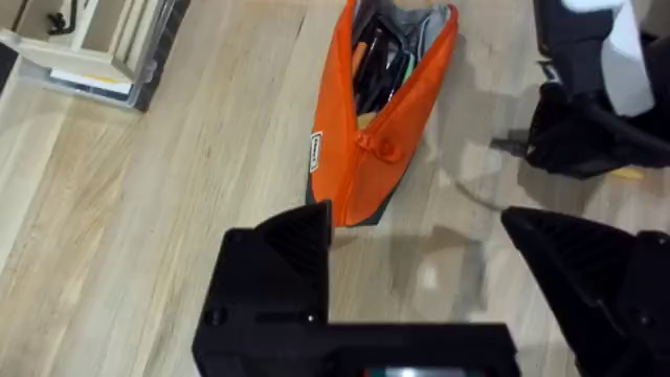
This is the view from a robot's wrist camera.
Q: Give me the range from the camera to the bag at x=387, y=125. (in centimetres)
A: About 32 centimetres.
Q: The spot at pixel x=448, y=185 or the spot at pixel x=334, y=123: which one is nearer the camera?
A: The spot at pixel x=334, y=123.
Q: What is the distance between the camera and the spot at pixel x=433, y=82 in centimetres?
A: About 34 centimetres.
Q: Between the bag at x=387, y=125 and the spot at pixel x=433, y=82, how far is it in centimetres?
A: About 6 centimetres.
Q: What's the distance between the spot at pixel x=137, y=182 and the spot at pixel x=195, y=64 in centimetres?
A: About 15 centimetres.
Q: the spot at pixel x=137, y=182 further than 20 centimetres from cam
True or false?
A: True.
